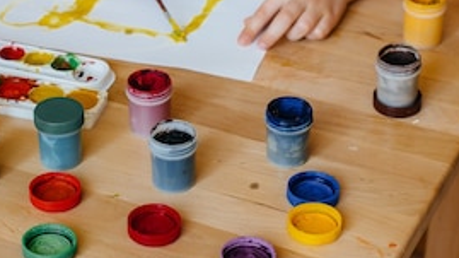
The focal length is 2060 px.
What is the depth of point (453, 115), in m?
1.731
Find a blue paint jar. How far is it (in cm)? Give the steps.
Pixel: (60, 132)
Endpoints: (57, 96), (62, 170)
Apparent size = √((62 - 57)² + (170 - 96)²) = 74 px
Real size ≈ 6.0 cm
Depth = focal length · real size / apparent size = 2060 · 6.0 / 74 = 167.0 cm
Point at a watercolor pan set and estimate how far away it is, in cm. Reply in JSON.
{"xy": [0, 72], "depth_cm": 179.6}
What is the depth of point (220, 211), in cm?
163.1
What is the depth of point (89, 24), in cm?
187.5
